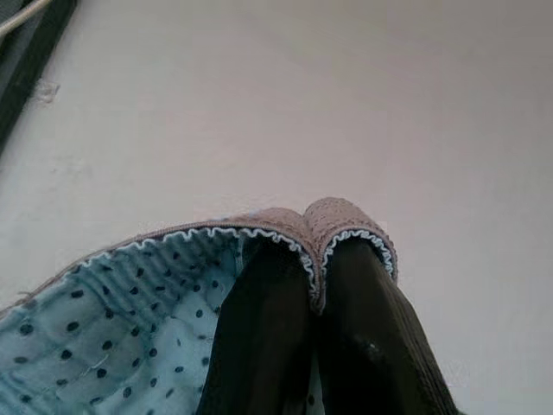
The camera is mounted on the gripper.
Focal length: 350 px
As far as I can tell, the surface at [3, 218] is 0.586 meters from the camera.
The actual distance between the surface at [162, 41] and the surface at [3, 133] is close to 0.304 meters.
Between the surface at [227, 309] and the surface at [373, 186], the more distant from the lens is the surface at [373, 186].
From where the picture was taken, the surface at [369, 177] is about 0.511 meters away.
